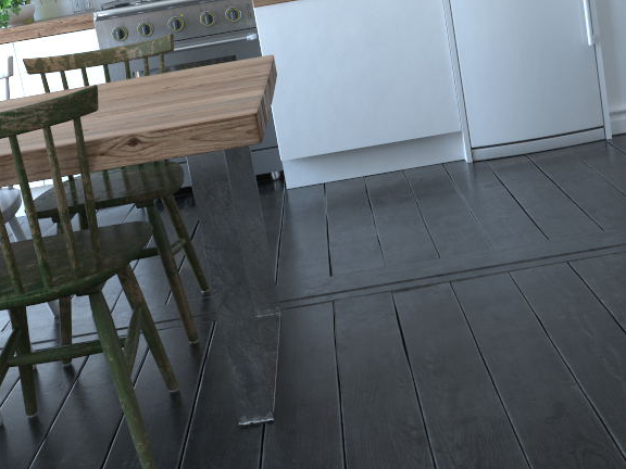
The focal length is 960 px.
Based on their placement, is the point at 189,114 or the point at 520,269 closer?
the point at 189,114

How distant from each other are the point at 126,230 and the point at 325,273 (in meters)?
0.96

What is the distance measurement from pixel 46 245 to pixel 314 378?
710 millimetres

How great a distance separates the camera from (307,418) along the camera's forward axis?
2195 millimetres

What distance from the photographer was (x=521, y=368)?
224cm

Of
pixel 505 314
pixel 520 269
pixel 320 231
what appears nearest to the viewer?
pixel 505 314

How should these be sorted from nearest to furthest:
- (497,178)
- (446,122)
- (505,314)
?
(505,314) < (497,178) < (446,122)

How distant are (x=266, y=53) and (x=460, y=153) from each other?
0.95 metres

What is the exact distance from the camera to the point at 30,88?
4.31m

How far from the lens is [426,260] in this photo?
3.03m

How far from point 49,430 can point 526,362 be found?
1.14m

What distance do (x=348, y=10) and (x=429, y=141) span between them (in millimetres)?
679

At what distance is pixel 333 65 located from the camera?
3.96 metres

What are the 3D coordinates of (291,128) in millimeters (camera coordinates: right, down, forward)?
(-90, -448, 4036)

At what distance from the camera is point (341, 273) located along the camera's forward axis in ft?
10.0

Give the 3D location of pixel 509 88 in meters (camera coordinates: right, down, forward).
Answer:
(0.83, -0.61, 3.97)

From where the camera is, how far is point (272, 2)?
153 inches

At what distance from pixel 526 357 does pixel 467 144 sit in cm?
190

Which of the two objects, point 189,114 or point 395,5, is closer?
point 189,114

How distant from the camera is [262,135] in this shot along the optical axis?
1921mm

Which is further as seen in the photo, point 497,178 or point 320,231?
point 497,178

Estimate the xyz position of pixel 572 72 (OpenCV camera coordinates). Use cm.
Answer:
(109, -68, 395)

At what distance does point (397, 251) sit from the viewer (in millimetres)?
3158
